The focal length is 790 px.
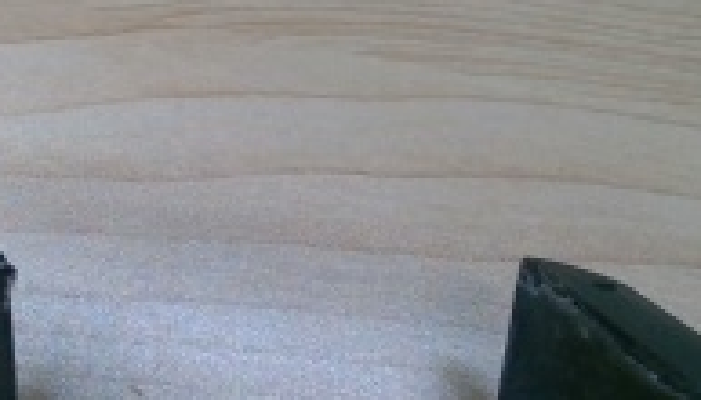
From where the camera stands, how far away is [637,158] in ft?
0.46

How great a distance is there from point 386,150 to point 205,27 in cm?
4.0

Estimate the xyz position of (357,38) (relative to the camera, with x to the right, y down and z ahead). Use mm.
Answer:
(0, -28, 145)

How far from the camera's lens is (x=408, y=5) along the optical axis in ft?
0.50

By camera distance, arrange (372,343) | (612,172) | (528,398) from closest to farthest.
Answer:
(528,398), (372,343), (612,172)

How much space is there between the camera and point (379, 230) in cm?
12.3

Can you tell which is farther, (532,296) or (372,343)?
(372,343)

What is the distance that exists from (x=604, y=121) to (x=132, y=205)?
7.9 centimetres

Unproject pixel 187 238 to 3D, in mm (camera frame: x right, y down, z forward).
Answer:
(-24, 6, 116)

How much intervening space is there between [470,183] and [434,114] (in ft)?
0.05

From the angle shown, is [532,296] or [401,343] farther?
[401,343]

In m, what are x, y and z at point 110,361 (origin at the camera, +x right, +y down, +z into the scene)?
(-0.033, 0.022, 0.103)

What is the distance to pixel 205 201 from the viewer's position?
0.12 meters

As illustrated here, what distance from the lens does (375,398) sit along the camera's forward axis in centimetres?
10.7

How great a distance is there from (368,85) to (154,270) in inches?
1.98

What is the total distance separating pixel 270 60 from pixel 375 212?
0.113ft

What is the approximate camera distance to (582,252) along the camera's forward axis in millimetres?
127

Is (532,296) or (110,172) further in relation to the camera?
(110,172)

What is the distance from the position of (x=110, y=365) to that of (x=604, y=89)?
0.314 feet

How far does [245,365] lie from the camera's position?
0.349 ft

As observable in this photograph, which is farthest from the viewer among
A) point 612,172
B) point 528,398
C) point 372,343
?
point 612,172

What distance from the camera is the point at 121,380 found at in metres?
0.10

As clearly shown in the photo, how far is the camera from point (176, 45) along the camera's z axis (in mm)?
137
